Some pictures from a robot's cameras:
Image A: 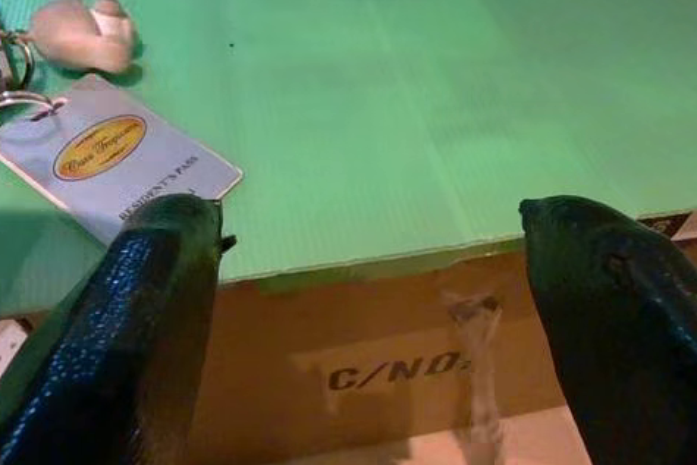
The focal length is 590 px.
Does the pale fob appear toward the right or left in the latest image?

left

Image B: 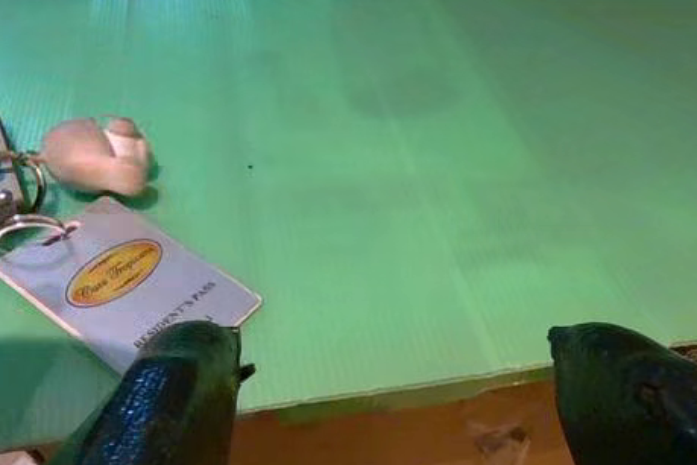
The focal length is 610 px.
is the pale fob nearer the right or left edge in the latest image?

left

